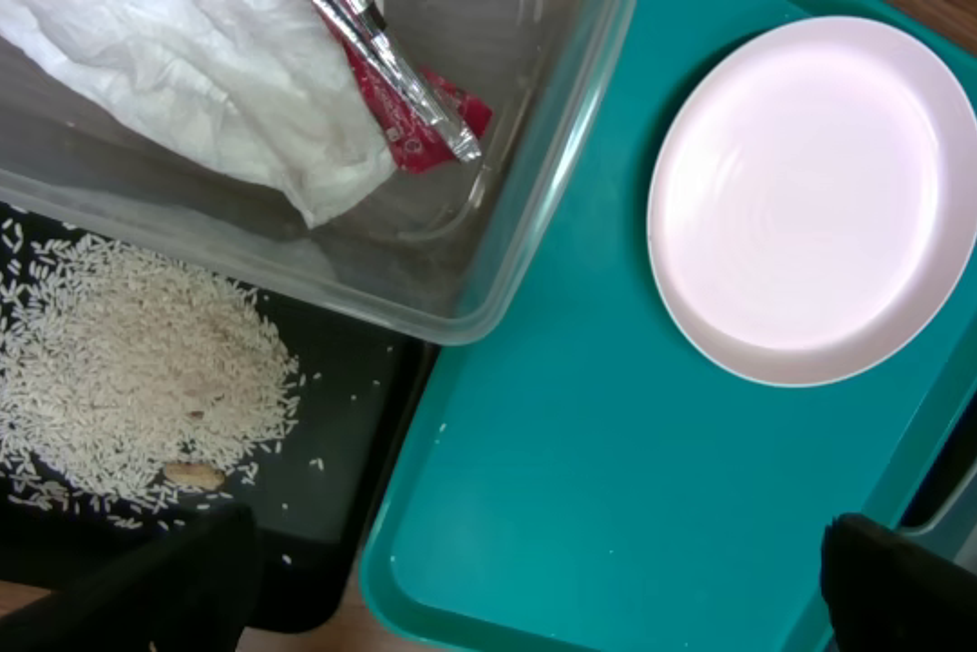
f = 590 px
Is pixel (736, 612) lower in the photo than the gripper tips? Yes.
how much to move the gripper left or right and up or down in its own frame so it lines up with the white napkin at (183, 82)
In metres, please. Shift 0.145 m to the left and 0.058 m up.
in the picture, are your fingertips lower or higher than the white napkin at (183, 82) The fingertips are lower in the picture.
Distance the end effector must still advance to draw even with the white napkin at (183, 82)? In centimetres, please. 18.1 cm from the fingertips.
